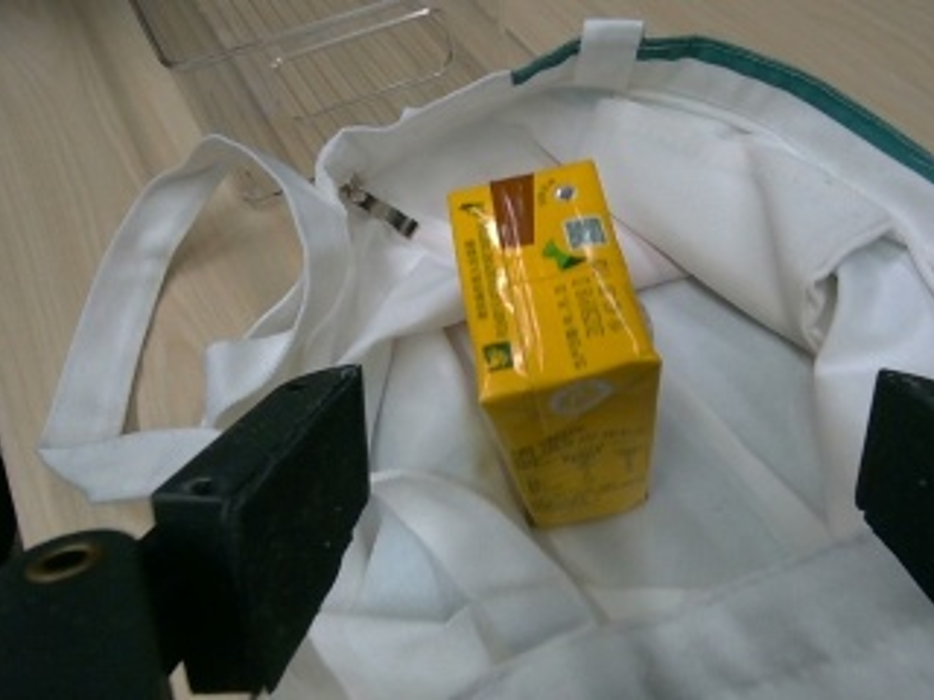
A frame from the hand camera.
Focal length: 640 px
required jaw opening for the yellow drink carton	3.8 centimeters
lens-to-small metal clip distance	27.3 centimeters
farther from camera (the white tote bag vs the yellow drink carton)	the white tote bag
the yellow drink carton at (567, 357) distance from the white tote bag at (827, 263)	12.1 centimeters
